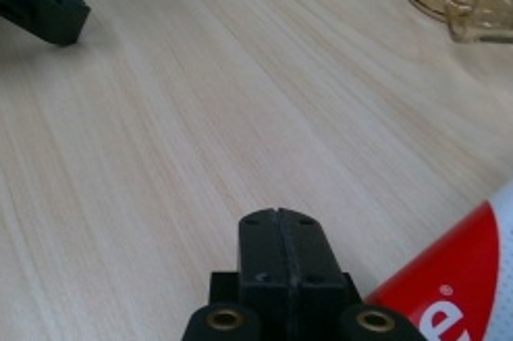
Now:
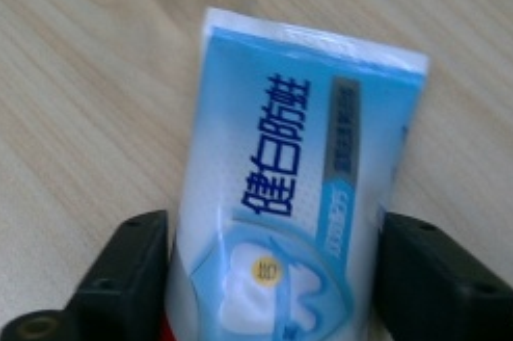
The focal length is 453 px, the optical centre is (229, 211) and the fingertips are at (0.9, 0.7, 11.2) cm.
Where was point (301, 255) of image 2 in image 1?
out of view
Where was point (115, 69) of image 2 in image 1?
[421, 105]
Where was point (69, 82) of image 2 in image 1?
[381, 110]
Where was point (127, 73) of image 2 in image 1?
[431, 109]
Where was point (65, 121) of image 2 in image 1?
[377, 137]
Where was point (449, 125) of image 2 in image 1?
out of view
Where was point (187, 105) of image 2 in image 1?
[488, 137]
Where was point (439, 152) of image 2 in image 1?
out of view
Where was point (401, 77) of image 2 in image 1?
out of view
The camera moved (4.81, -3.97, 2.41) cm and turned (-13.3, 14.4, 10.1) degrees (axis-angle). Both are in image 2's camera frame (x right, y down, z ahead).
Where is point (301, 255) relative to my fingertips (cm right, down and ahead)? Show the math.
Same point in image 1: out of view, so can't triangulate
Estimated depth ≈ 8.1 cm
Right of the camera = (x − centre x) × depth / focal length = (301 − 229) × 8.1 / 453 = 1.3 cm
Down from the camera = (y − centre y) × depth / focal length = (255 − 211) × 8.1 / 453 = 0.8 cm
Offset = (right, down, depth) − fingertips = (1.3, 0.8, 8.1) − (0.9, 0.7, 11.2) = (0.4, 0.1, -3.1) cm
Is that point where the fingertips would close? maybe
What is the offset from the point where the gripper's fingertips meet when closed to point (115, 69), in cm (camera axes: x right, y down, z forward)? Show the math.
Same point in image 1: (421, 105)
Lens distortion: small
Without the rotation = (421, 105) rotated by (13.3, -14.4, -10.1) degrees = (278, -27)
Disparity in x = 278 − 115 = 163 px
Pixels from centre = 278 − 229 = 49 px
Depth = (focal length × move right − pixels from centre × move ahead) / disparity = (453 × 4.81 − 49 × 2.41) / 163 = (2178.93 − 118.09) / 163 = 2060.84 / 163 = 12.6 cm
Right of the camera = (x − centre x) × depth / focal length = (115 − 229) × 12.6 / 453 = -3.2 cm
Down from the camera = (y − centre y) × depth / focal length = (69 − 211) × 12.6 / 453 = -3.9 cm
Offset = (right, down, depth) − fingertips = (-3.2, -3.9, 12.6) − (0.9, 0.7, 11.2) = (-4.1, -4.6, 1.4) cm
Is that point where the fingertips would close? no
